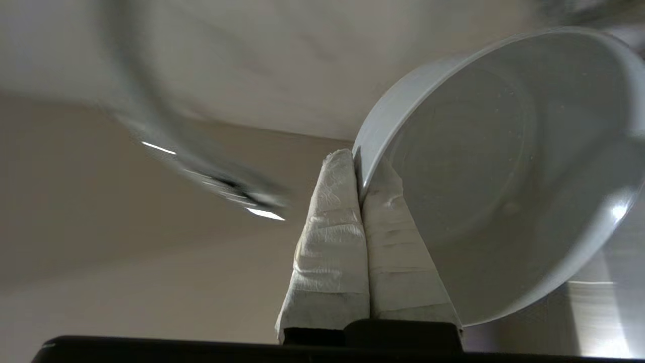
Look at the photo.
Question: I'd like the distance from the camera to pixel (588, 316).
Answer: 0.441 m.

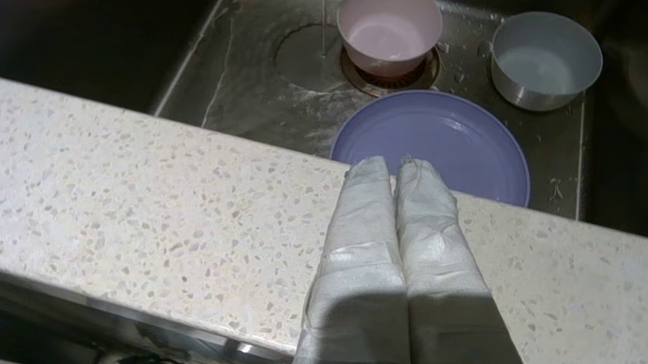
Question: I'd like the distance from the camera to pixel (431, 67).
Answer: 0.577 m.

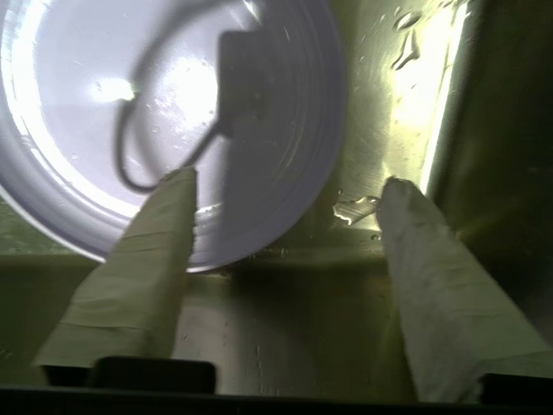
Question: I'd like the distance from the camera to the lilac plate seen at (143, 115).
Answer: 0.207 m.

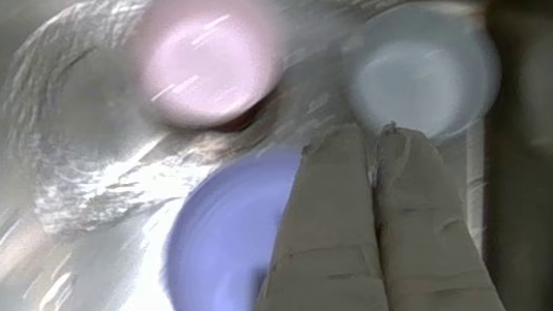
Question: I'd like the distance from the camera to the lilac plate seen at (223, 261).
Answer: 0.536 m.

